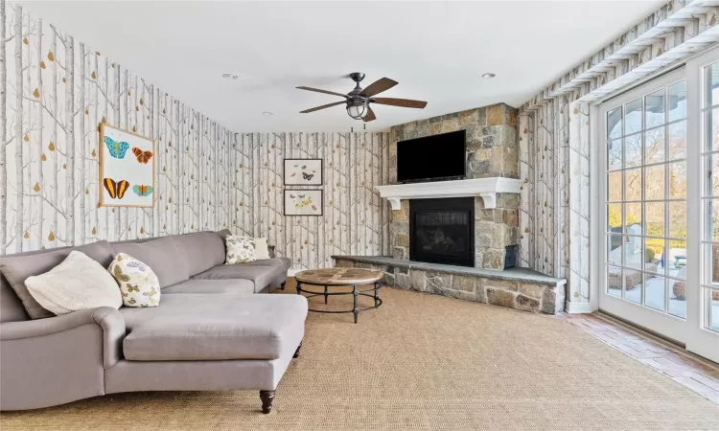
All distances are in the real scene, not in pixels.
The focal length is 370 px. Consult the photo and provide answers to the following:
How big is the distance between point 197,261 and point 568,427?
348cm

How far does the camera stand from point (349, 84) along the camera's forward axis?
148 inches

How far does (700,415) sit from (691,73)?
2.29 meters

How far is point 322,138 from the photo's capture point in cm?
604

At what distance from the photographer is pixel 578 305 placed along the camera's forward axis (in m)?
3.85

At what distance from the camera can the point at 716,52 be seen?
8.22ft

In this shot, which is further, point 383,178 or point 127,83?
point 383,178

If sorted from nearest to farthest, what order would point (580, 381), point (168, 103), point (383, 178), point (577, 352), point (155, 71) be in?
point (580, 381)
point (577, 352)
point (155, 71)
point (168, 103)
point (383, 178)

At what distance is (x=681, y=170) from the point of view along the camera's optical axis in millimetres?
2877

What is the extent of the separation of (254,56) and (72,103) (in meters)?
1.40

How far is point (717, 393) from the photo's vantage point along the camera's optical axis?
2.15 m

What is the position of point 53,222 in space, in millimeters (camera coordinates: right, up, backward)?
(-2158, -51, -2639)

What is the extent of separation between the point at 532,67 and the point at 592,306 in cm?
248

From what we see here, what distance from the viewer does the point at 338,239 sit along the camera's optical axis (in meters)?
6.10

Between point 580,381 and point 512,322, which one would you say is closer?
point 580,381

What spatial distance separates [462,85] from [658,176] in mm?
1905

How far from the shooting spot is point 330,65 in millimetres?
3271

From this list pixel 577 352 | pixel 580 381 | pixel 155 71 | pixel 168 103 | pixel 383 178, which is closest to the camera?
pixel 580 381

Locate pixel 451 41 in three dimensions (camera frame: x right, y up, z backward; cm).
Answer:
(70, 133, -286)

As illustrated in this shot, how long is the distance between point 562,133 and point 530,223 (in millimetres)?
1166

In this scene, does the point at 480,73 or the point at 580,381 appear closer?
the point at 580,381

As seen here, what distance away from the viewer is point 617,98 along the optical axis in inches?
139

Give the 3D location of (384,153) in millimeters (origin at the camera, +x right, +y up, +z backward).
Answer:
(406, 989, -5992)
